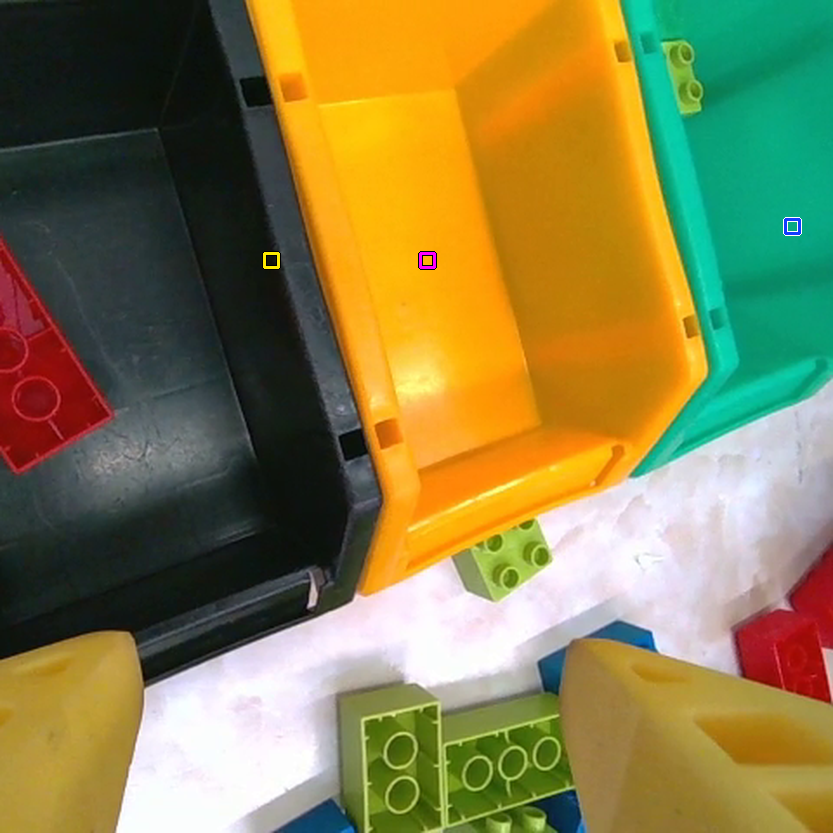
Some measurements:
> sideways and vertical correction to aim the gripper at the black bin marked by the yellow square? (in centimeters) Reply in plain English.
2.0 centimeters to the left and 3.3 centimeters up to line up with the black bin marked by the yellow square.
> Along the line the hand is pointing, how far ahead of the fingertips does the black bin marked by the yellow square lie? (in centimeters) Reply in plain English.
Looks like 10.2 centimeters.
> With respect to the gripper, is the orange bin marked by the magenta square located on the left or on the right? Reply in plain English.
Should be right.
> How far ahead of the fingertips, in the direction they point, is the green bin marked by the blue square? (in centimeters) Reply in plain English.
23.0 centimeters or so.
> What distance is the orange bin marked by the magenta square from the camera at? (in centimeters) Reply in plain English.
I'd say 26.7 centimeters.
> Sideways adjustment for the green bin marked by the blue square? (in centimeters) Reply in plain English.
18.9 centimeters to the right.
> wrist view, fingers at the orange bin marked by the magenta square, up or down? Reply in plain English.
I'd say up.
